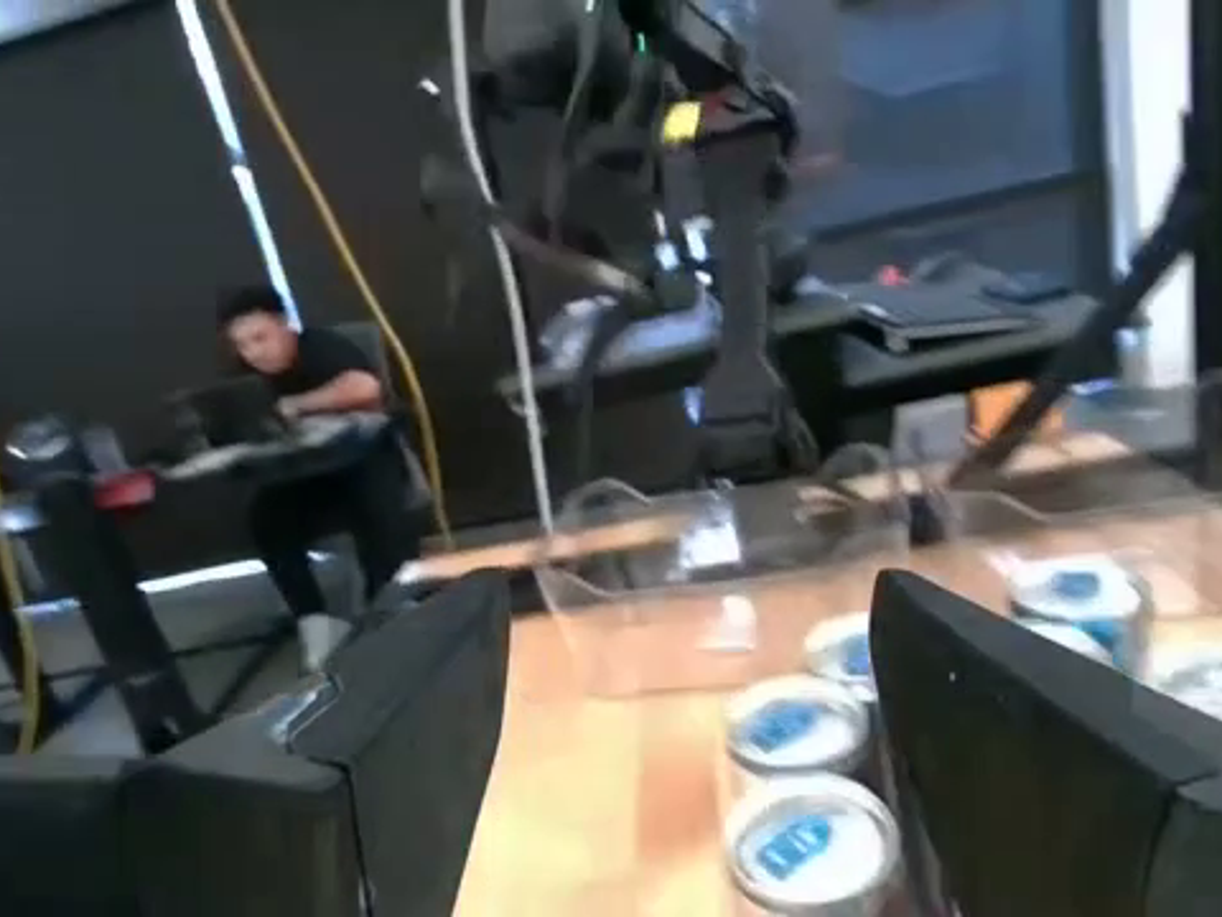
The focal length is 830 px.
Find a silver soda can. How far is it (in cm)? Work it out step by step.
Pixel: (1078, 589)
Endpoints: (1019, 567), (1147, 629)
Size in pixels = sqrt((1147 - 1019)^2 + (629 - 567)^2) = 142 px
True size ≈ 5.6 cm
Depth = focal length * true size / size in pixels = 830 * 5.6 / 142 = 32.7 cm
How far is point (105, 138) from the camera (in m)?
2.962
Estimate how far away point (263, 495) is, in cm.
253.4
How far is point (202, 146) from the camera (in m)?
2.938
